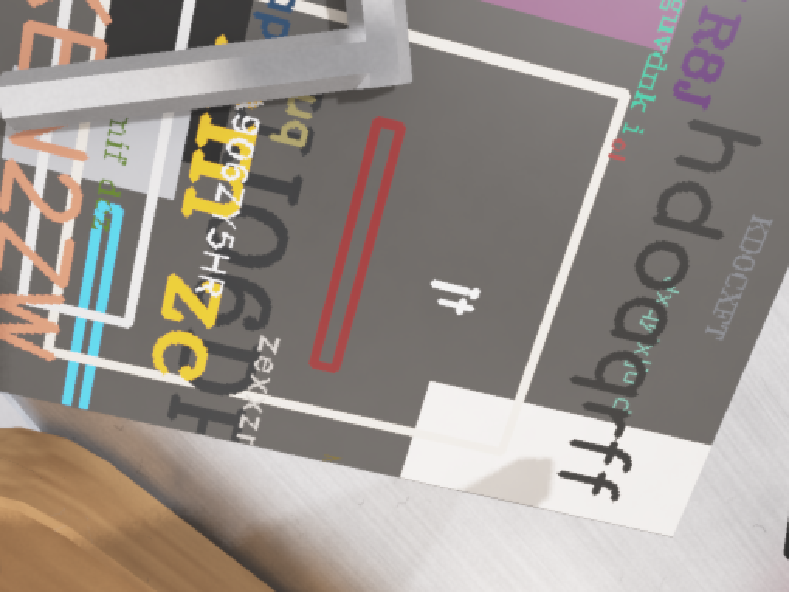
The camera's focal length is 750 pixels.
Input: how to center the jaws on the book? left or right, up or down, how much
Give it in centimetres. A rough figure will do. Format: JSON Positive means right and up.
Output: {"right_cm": 0, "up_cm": 3}
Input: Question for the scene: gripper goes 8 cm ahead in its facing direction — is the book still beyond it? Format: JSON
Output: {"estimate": false}
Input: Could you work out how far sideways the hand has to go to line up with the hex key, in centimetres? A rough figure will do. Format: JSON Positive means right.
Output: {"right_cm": -2}
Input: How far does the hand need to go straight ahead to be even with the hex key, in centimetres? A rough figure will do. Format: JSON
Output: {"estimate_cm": 3}
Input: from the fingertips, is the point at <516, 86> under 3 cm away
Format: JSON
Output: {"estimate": false}
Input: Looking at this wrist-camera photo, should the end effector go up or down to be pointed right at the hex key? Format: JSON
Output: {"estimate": "up"}
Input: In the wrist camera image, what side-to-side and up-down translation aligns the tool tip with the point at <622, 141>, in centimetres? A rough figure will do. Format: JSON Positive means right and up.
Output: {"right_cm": 4, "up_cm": 5}
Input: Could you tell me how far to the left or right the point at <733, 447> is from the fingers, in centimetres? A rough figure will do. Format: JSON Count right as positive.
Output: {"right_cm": 8}
